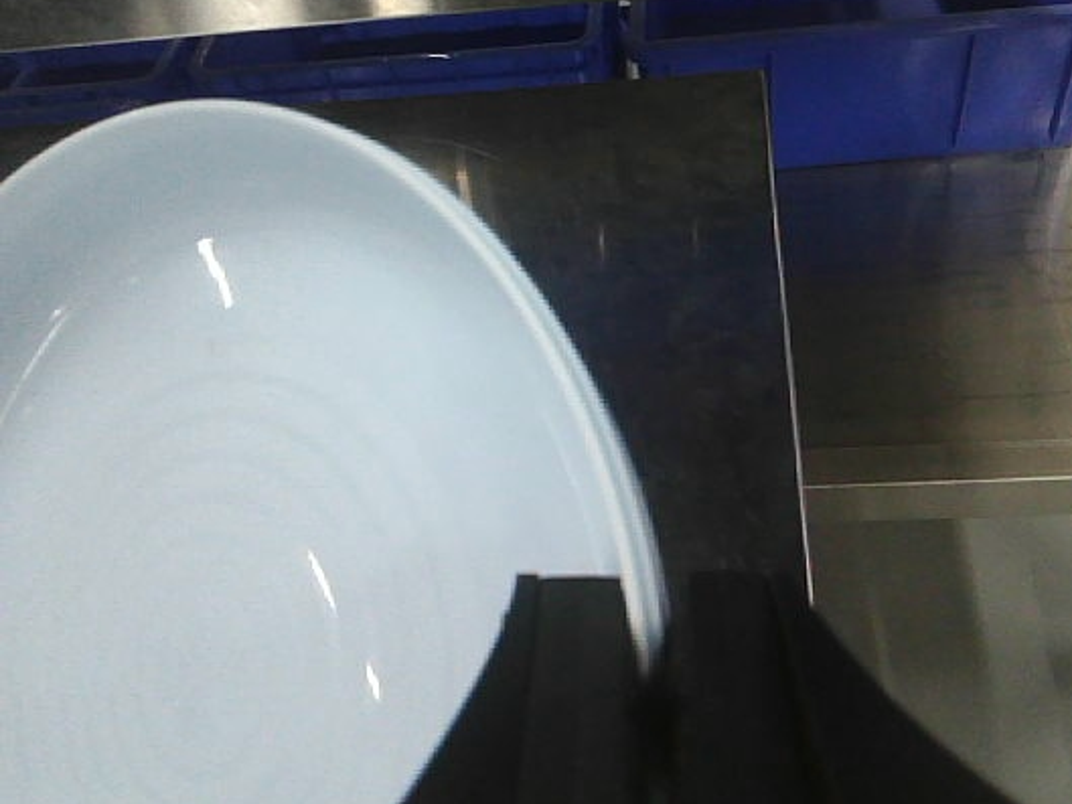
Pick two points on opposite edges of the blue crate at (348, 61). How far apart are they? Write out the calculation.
True size ≈ 40.4 cm
Opposite edges: (191, 74), (615, 41)
Apparent size = √((615 − 191)² + (74 − 41)²) = 425 px
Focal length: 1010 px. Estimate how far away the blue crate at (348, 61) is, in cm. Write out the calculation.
Depth = focal length × true size ÷ apparent size = 1010 × 40.4 ÷ 425 = 96.0 cm
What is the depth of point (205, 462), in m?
0.173
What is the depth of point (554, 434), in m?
0.142
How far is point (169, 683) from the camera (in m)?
0.166
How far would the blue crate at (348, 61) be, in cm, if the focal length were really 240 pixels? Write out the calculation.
Depth = focal length × true size ÷ apparent size = 240 × 40.4 ÷ 425 = 22.8 cm
